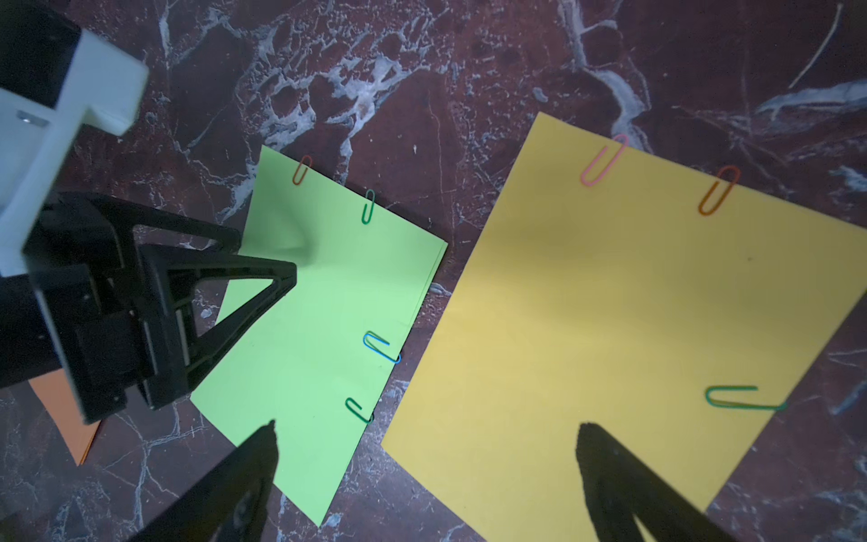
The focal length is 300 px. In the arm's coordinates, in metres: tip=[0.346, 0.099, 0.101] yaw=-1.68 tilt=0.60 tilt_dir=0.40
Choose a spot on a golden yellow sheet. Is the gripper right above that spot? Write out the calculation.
Golden yellow sheet: pixel (621, 301)
Where the gripper would land: (474, 367)
Error right in the picture ≈ 0.074 m
Error up in the picture ≈ 0.037 m
Picture right, in the arm's axes = (cos(yaw), sin(yaw)) = (cos(-1.68), sin(-1.68)) = (-0.109, -0.994)
Picture up, in the arm's axes = (-sin(yaw), cos(yaw)) = (0.994, -0.109)
Move = error right * picture right + error up * picture up = 0.074 * (-0.109, -0.994) + 0.037 * (0.994, -0.109) = (0.029, -0.078) m
Goal = tip + move = (0.346, 0.099) + (0.029, -0.078) = (0.375, 0.021) m
Length of the move = sqrt(0.029^2 + (-0.078)^2) = 0.083 m
Lined up (within 0.02 m)? 0.083 >= 0.02, so no
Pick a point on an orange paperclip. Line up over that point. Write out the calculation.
Orange paperclip: pixel (305, 155)
Where the gripper would land: (474, 367)
Error right in the picture ≈ -0.121 m
Error up in the picture ≈ 0.132 m
Picture right, in the arm's axes = (cos(yaw), sin(yaw)) = (cos(-1.68), sin(-1.68)) = (-0.109, -0.994)
Picture up, in the arm's axes = (-sin(yaw), cos(yaw)) = (0.994, -0.109)
Move = error right * picture right + error up * picture up = -0.121 * (-0.109, -0.994) + 0.132 * (0.994, -0.109) = (0.144, 0.106) m
Goal = tip + move = (0.346, 0.099) + (0.144, 0.106) = (0.490, 0.205) m
Length of the move = sqrt(0.144^2 + 0.106^2) = 0.179 m
Lined up already (within 0.02 m)? 0.179 >= 0.02, so no
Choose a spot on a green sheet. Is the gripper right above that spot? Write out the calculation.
Green sheet: pixel (299, 364)
Where the gripper would land: (474, 367)
Error right in the picture ≈ -0.129 m
Error up in the picture ≈ -0.009 m
Picture right, in the arm's axes = (cos(yaw), sin(yaw)) = (cos(-1.68), sin(-1.68)) = (-0.109, -0.994)
Picture up, in the arm's axes = (-sin(yaw), cos(yaw)) = (0.994, -0.109)
Move = error right * picture right + error up * picture up = -0.129 * (-0.109, -0.994) + (-0.009) * (0.994, -0.109) = (0.005, 0.129) m
Goal = tip + move = (0.346, 0.099) + (0.005, 0.129) = (0.351, 0.228) m
Length of the move = sqrt(0.005^2 + 0.129^2) = 0.129 m
Lined up (within 0.02 m)? 0.129 >= 0.02, so no
